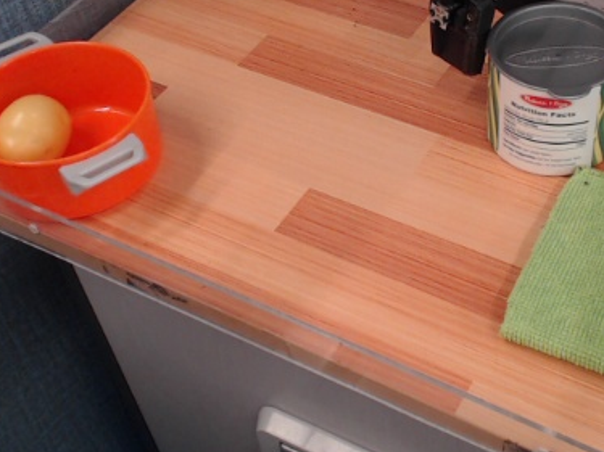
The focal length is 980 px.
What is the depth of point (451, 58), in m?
0.480
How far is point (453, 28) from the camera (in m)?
0.468
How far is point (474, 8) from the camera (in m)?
0.440
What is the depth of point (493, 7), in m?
0.449
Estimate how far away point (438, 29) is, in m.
0.472
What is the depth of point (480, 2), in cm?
44.0
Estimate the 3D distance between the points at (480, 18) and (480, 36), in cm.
1.3
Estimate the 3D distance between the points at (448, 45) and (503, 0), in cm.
6.0
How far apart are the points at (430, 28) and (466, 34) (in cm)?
2.3
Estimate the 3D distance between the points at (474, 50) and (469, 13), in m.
0.023
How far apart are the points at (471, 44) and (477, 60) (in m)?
0.018
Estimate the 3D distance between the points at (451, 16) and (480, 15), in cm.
1.3
